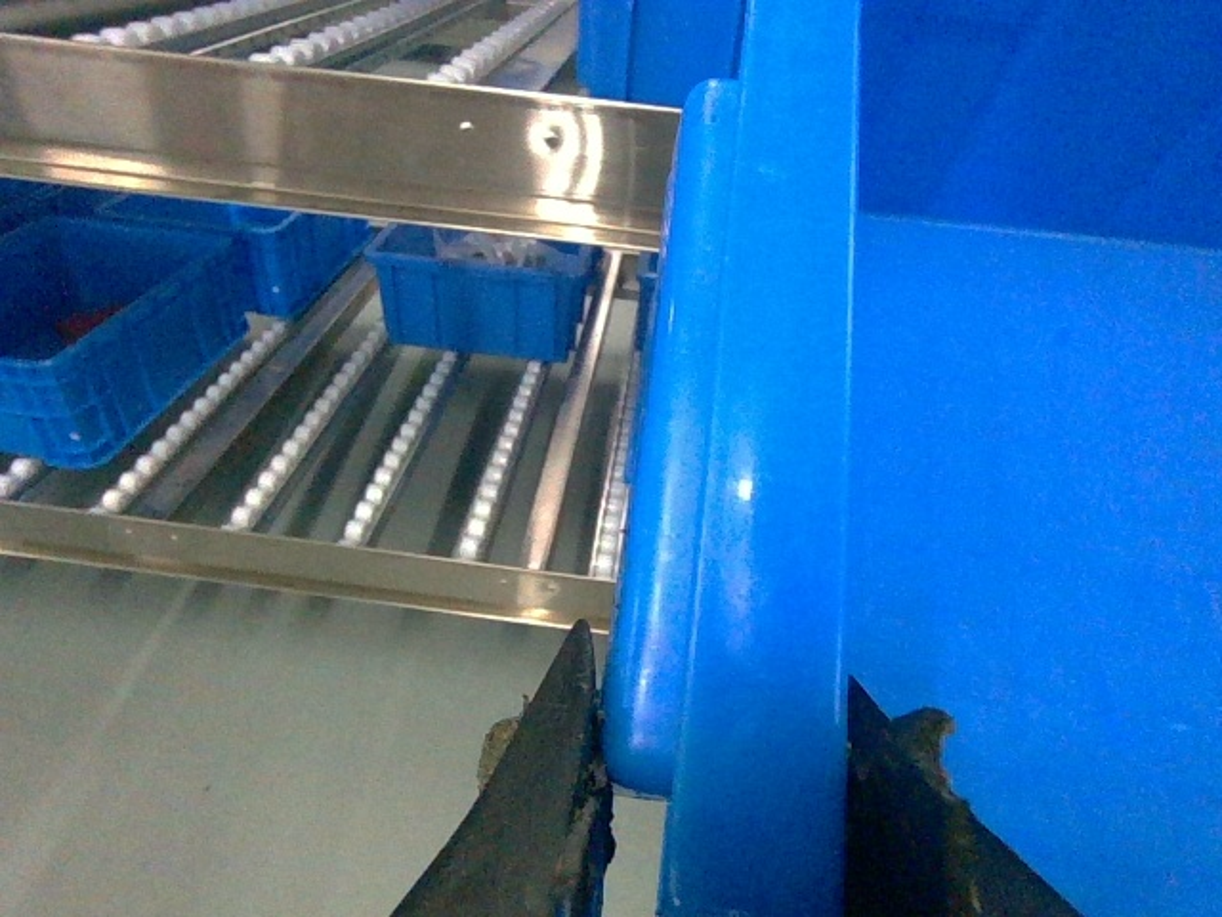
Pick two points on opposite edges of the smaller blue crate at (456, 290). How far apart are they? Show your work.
Real size ≈ 30.3 cm
Edge pixels: (380, 282), (583, 306)
Size in the image = √((583 - 380)² + (306 - 282)²) = 204 px
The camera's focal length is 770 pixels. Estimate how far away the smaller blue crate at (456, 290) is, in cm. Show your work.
Depth = focal length · real size / size in the image = 770 · 30.3 / 204 = 114.4 cm
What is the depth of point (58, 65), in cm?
53.9
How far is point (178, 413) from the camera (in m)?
1.06
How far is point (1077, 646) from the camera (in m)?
0.24
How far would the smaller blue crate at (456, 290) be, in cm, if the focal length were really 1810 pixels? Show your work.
Depth = focal length · real size / size in the image = 1810 · 30.3 / 204 = 268.8 cm
